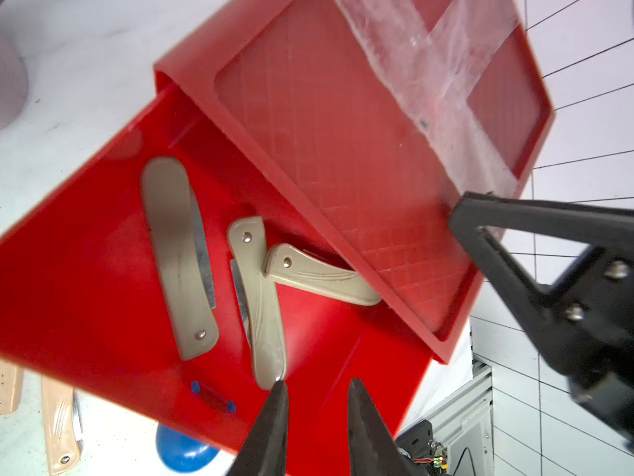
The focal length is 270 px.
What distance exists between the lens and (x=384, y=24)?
123mm

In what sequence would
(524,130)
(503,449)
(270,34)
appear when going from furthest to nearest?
1. (503,449)
2. (524,130)
3. (270,34)

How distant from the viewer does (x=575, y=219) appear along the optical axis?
0.114 metres

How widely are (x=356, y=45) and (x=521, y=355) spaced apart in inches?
24.09

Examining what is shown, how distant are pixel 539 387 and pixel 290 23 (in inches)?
26.03

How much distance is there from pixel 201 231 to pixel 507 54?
22.0 centimetres

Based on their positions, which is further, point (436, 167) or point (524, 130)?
point (524, 130)

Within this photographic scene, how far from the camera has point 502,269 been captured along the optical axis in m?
0.133

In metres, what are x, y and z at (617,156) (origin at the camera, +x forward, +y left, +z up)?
(0.383, -0.414, 0.106)

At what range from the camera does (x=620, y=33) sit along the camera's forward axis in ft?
1.192

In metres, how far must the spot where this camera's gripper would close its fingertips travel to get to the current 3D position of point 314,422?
0.113

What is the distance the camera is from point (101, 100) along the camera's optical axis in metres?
0.241

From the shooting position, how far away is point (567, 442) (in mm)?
470

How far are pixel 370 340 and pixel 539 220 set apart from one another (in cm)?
12.1

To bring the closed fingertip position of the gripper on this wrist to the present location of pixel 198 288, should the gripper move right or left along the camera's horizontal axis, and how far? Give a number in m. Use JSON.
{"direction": "left", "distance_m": 0.060}

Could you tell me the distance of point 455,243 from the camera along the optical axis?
0.524ft

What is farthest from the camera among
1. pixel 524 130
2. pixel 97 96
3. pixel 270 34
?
pixel 97 96

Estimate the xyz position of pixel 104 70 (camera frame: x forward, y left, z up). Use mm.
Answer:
(241, 198, 146)

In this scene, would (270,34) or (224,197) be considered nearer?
(270,34)

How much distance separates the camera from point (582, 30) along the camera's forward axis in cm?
39.3

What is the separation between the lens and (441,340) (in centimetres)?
15.1

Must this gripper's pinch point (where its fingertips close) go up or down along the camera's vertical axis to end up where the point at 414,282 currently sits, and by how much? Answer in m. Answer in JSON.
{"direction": "up", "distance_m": 0.029}

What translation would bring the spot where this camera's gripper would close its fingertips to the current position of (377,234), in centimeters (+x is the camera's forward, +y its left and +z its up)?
(3.2, -3.1, 5.2)

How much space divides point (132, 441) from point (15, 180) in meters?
0.249

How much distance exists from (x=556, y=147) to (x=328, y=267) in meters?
0.490

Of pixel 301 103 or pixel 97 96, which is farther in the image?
pixel 97 96

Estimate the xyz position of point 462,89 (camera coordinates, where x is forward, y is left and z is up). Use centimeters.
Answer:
(15.6, -8.3, 8.0)
